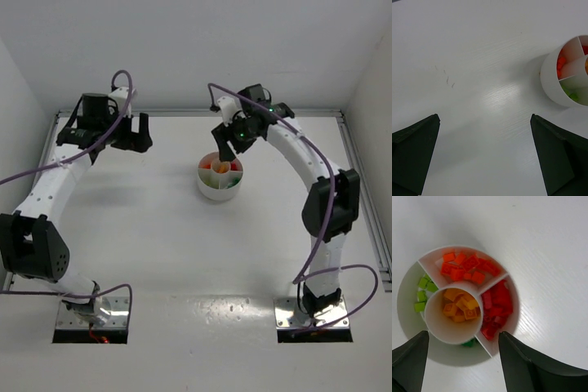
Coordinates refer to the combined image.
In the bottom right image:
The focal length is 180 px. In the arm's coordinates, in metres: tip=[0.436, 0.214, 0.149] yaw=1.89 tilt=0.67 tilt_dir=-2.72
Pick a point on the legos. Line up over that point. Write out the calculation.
Legos: at (495, 306)
Where the gripper would land: (470, 310)
Error right in the picture ≈ 0.034 m
Error up in the picture ≈ 0.005 m
Picture right, in the arm's axes = (cos(yaw), sin(yaw)) = (cos(1.89), sin(1.89)) = (-0.314, 0.949)
Picture up, in the arm's axes = (-sin(yaw), cos(yaw)) = (-0.949, -0.314)
Move = error right × picture right + error up × picture up = 0.034 × (-0.314, 0.949) + 0.005 × (-0.949, -0.314) = (-0.015, 0.031) m
New position = tip + move = (0.436, 0.214) + (-0.015, 0.031) = (0.421, 0.245) m
Distance to move = √((-0.015)² + 0.031²) = 0.034 m
Lined up to begin with (within 0.02 m)? 0.034 ≥ 0.02, so no
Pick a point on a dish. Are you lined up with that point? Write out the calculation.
Dish: at (411, 322)
Where the gripper would land: (470, 310)
Error right in the picture ≈ -0.080 m
Error up in the picture ≈ -0.016 m
Picture right, in the arm's axes = (cos(yaw), sin(yaw)) = (cos(1.89), sin(1.89)) = (-0.314, 0.949)
Picture up, in the arm's axes = (-sin(yaw), cos(yaw)) = (-0.949, -0.314)
Move = error right × picture right + error up × picture up = -0.080 × (-0.314, 0.949) + (-0.016) × (-0.949, -0.314) = (0.040, -0.071) m
New position = tip + move = (0.436, 0.214) + (0.040, -0.071) = (0.476, 0.143) m
Distance to move = √(0.040² + (-0.071)²) = 0.081 m
Lined up (within 0.02 m)? 0.081 ≥ 0.02, so no
